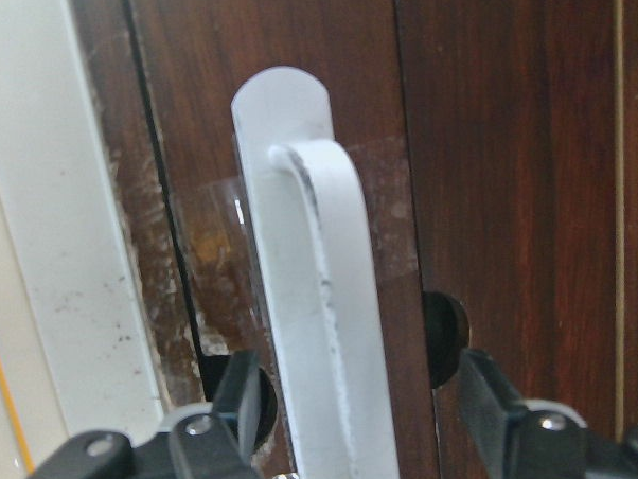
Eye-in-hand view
**Question:** Camera distance of pixel (411,336)?
**Answer:** Approximately 18.2 cm.

**Question:** How far does the camera sit from pixel (112,88)?
**Answer:** 13.5 cm from the camera.

**Question:** What's the camera depth reading for pixel (40,441)?
**Answer:** The camera is 14.7 cm from pixel (40,441).

**Question:** Who's closer to the camera, pixel (607,243) or pixel (482,28)?
**Answer:** Pixel (482,28) sits closer.

**Question:** How far does the camera sit from pixel (101,390)?
**Answer:** Pixel (101,390) sits about 14.9 cm away.

**Question:** Find the distance between pixel (410,253) and the camera.
**Answer:** About 17.6 cm from the camera.

